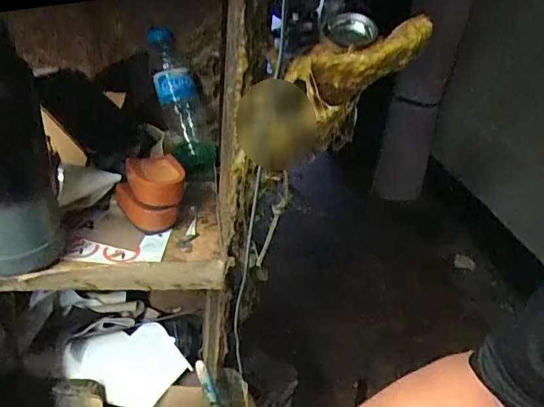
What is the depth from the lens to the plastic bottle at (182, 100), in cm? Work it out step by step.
Opposite edges: (155, 27), (199, 174)
True size across the line of sight ≈ 21.4 cm
Apparent size = √((199 − 155)² + (174 − 27)²) = 153 px
Focal length ≈ 500 px
Distance = focal length × true size / apparent size = 500 × 21.4 / 153 = 69.9 cm
